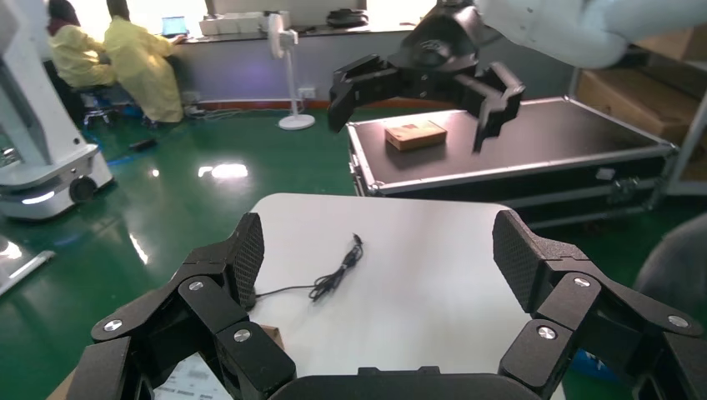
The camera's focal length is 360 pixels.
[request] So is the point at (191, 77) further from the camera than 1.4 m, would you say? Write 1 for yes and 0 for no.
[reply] 1
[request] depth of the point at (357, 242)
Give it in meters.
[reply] 0.71 m
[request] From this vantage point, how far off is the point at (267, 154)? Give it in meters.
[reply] 2.80 m
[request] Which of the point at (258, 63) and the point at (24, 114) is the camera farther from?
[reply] the point at (258, 63)
